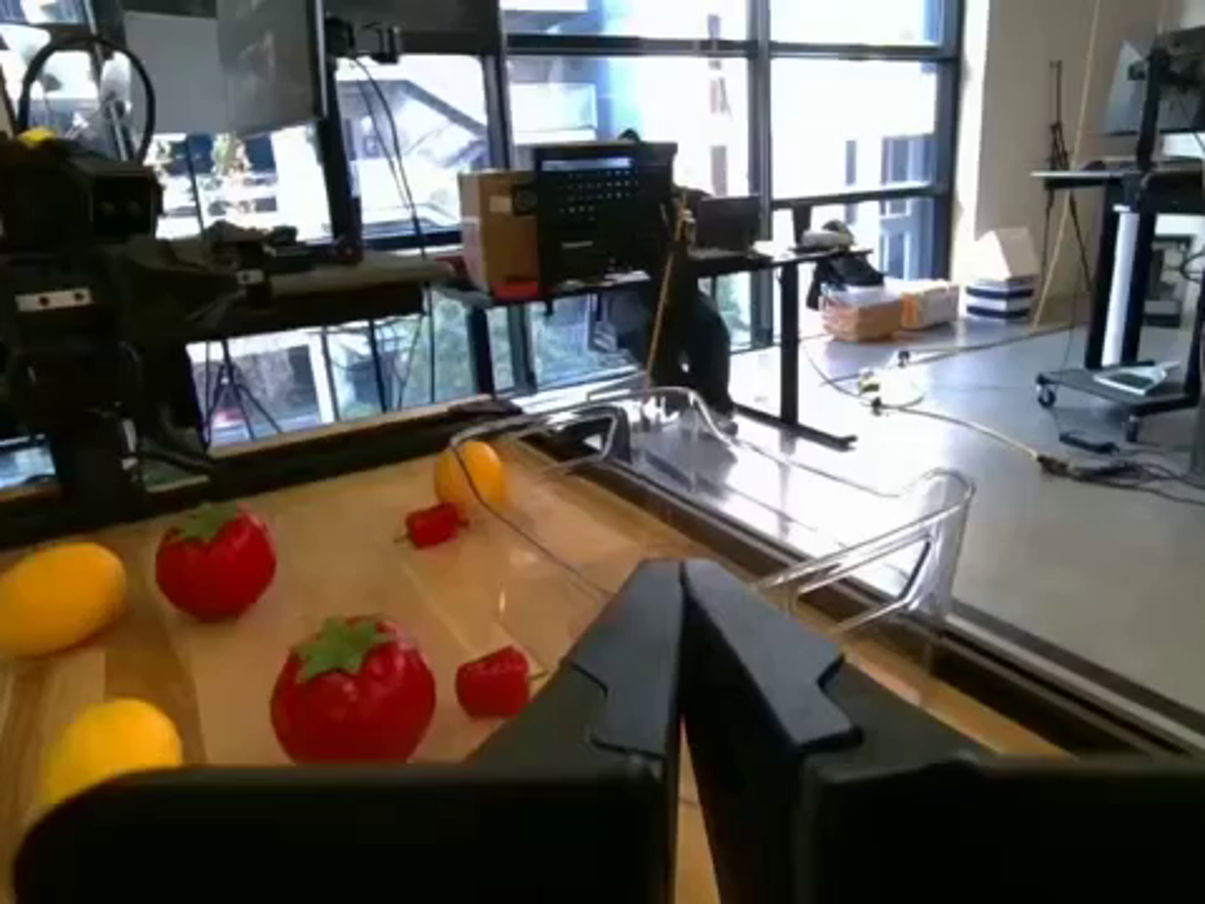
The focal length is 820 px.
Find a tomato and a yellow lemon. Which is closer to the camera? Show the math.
Tomato: pixel (355, 686), depth ≈ 33.3 cm
Yellow lemon: pixel (53, 601), depth ≈ 46.1 cm
Depths: 33.3 < 46.1
Closer to the camera: tomato
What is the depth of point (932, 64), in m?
5.140
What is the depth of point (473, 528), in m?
0.615
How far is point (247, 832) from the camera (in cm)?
3.5
